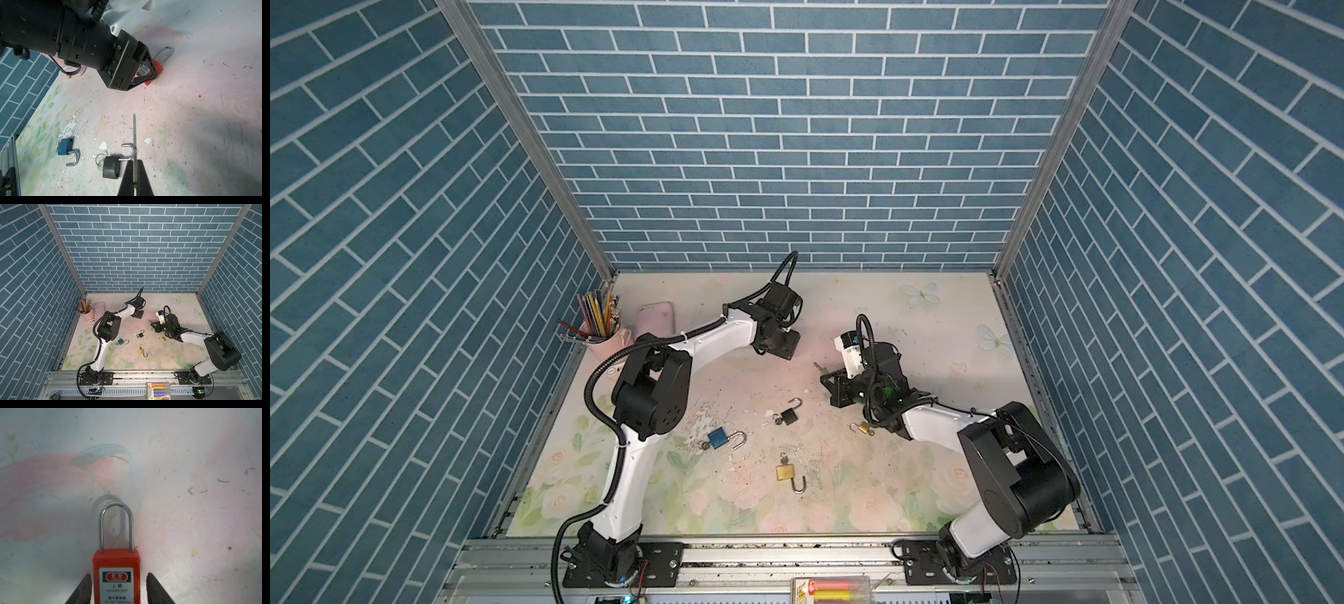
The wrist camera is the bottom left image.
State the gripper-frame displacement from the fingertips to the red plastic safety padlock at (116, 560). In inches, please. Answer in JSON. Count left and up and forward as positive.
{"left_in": 0.0, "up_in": 0.7, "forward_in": 0.1}
